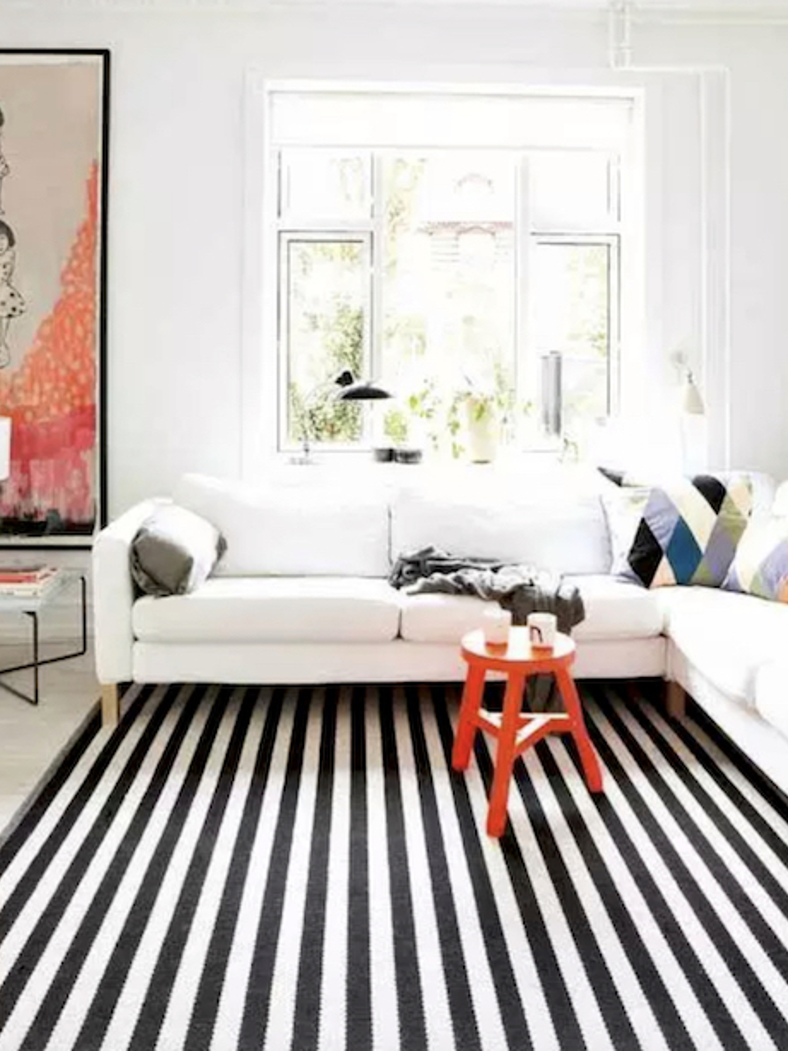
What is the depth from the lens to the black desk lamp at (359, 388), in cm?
596.9
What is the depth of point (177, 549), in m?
4.996
